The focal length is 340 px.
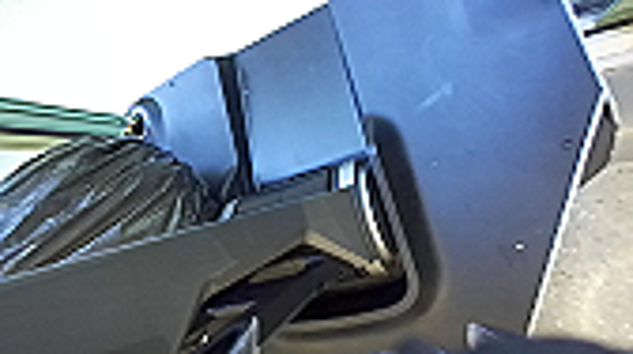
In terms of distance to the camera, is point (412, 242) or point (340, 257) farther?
point (412, 242)

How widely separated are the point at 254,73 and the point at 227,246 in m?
0.43

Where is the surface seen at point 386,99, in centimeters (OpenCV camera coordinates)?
(8.4, -9.2, 40.5)

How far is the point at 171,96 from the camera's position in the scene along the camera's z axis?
55.6cm

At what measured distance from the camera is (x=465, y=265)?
0.35 metres

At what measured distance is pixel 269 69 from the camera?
1.751ft

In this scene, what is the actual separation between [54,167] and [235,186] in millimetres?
221

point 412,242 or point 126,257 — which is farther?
point 412,242

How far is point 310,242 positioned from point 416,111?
218 mm

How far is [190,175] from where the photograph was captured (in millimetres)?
391

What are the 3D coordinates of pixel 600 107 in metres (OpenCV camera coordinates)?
(0.272, -0.067, 0.323)

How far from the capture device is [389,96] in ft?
1.32

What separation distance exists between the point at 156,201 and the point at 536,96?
1.313ft

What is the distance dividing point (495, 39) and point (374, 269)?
0.912ft

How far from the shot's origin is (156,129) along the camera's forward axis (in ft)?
1.85

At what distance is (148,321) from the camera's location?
4.56 inches

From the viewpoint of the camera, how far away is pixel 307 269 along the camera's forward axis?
26.2 centimetres

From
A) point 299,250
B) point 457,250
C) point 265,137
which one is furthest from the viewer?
point 265,137

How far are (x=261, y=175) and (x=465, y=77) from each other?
0.983 ft

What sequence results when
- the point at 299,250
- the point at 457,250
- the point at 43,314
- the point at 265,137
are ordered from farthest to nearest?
the point at 265,137
the point at 457,250
the point at 299,250
the point at 43,314

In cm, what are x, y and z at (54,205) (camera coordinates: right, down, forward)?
(-22.8, 2.5, 29.7)

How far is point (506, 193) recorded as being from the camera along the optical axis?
1.144ft

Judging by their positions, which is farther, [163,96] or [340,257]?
[163,96]
